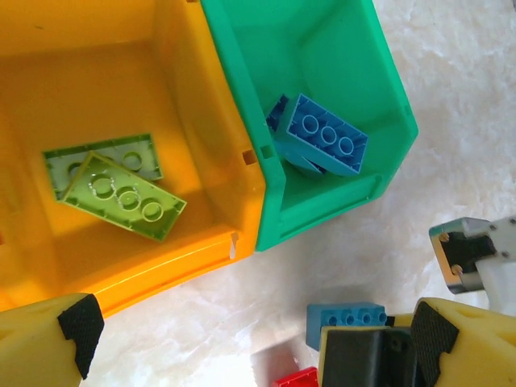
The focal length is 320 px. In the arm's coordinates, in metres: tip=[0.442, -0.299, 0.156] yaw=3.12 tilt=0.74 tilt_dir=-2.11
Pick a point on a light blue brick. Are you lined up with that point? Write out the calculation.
Light blue brick: pixel (353, 314)
Going straight down, the gripper lands at: (182, 281)
Error right in the image ≈ 0.135 m
Error up in the image ≈ -0.030 m
Image right, in the arm's axes = (cos(yaw), sin(yaw)) = (cos(3.12), sin(3.12)) = (-1.000, 0.022)
Image up, in the arm's axes = (-sin(yaw), cos(yaw)) = (-0.022, -1.000)
Move = error right × image right + error up × image up = 0.135 × (-1.000, 0.022) + (-0.030) × (-0.022, -1.000) = (-0.134, 0.033) m
Target = tip + move = (0.442, -0.299) + (-0.134, 0.033) = (0.308, -0.266) m
Length of the move = √((-0.134)² + 0.033²) = 0.138 m
Lined up (within 0.02 m)? 0.138 ≥ 0.02, so no
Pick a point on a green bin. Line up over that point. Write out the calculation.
Green bin: pixel (323, 48)
Going straight down, the gripper lands at: (182, 281)
Error right in the image ≈ 0.101 m
Error up in the image ≈ 0.175 m
Image right, in the arm's axes = (cos(yaw), sin(yaw)) = (cos(3.12), sin(3.12)) = (-1.000, 0.022)
Image up, in the arm's axes = (-sin(yaw), cos(yaw)) = (-0.022, -1.000)
Move = error right × image right + error up × image up = 0.101 × (-1.000, 0.022) + 0.175 × (-0.022, -1.000) = (-0.105, -0.173) m
Target = tip + move = (0.442, -0.299) + (-0.105, -0.173) = (0.337, -0.472) m
Length of the move = √((-0.105)² + (-0.173)²) = 0.202 m
Already lined up (within 0.02 m)? 0.202 ≥ 0.02, so no
